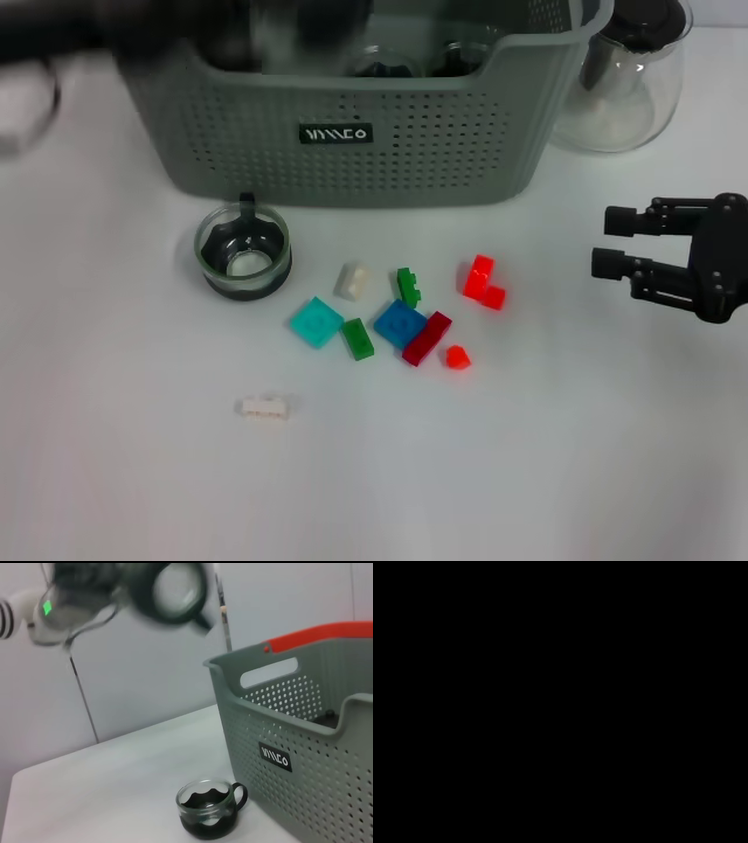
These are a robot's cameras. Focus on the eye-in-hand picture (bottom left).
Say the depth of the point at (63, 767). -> roughly 76.9 cm
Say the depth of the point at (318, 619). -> roughly 96.5 cm
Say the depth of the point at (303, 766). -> roughly 35.0 cm
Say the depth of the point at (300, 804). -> roughly 37.7 cm
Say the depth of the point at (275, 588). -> roughly 91.0 cm
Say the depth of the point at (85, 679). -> roughly 85.9 cm
